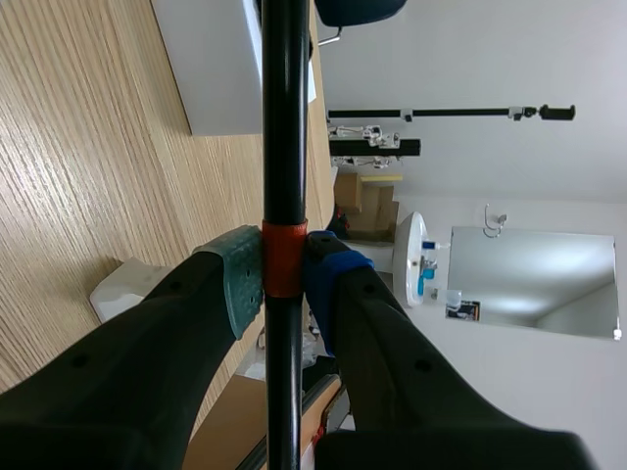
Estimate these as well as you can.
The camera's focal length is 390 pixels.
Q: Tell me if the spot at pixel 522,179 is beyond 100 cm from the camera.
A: yes
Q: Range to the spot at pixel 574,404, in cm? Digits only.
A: 199.8
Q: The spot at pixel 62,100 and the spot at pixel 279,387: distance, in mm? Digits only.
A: 221
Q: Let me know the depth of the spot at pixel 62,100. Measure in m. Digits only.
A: 0.227
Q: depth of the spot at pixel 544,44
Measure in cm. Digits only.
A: 166.3
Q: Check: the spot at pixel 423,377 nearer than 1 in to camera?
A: no
